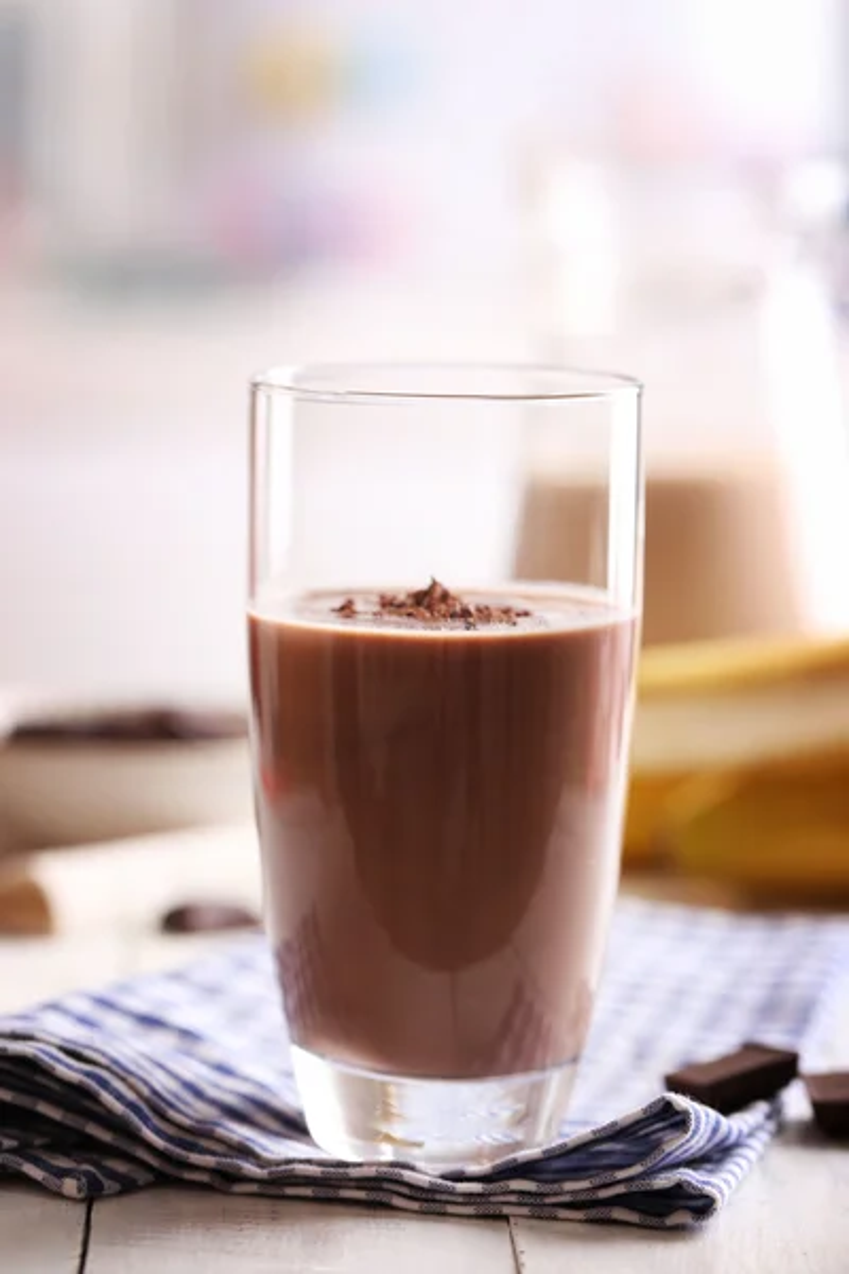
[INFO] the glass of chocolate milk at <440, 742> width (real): 7 centimeters.
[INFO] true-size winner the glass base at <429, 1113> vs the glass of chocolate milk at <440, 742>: The glass of chocolate milk.
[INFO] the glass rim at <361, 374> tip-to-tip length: 7 centimeters.
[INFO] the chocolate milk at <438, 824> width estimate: 6 centimeters.
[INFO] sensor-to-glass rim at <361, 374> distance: 61 centimeters.
